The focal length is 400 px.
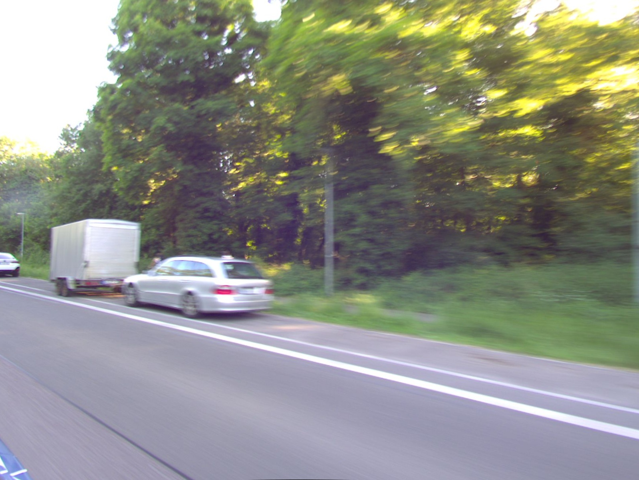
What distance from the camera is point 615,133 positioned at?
807 inches

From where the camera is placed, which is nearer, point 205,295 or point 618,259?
point 205,295

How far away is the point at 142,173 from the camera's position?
20757mm

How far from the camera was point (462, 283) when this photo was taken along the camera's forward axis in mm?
12770

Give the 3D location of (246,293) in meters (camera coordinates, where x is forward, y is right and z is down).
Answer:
(9.00, -1.67, 1.18)

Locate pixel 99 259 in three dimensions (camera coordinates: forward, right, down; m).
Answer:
(12.87, -7.27, 0.61)

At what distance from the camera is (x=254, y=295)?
9.19 m

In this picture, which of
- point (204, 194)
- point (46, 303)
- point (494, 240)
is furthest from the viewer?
point (204, 194)

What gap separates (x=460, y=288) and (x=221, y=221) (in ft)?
48.0

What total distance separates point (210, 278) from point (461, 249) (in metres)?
11.4

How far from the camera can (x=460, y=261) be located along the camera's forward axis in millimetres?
16528

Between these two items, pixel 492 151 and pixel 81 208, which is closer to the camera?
pixel 492 151

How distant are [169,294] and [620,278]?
39.0 ft

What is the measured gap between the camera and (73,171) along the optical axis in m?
32.3

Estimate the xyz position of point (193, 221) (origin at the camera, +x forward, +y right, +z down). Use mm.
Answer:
(22039, -7046, -986)

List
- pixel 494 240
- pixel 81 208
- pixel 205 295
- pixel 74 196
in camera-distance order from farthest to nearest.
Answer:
pixel 74 196, pixel 81 208, pixel 494 240, pixel 205 295

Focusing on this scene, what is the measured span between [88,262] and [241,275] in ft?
19.8

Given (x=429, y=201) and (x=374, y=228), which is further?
(x=429, y=201)

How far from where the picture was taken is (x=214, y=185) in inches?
908

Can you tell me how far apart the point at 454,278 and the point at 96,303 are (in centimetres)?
1114

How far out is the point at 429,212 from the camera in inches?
739

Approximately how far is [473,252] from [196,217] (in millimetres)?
14347

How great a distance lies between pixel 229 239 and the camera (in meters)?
24.1
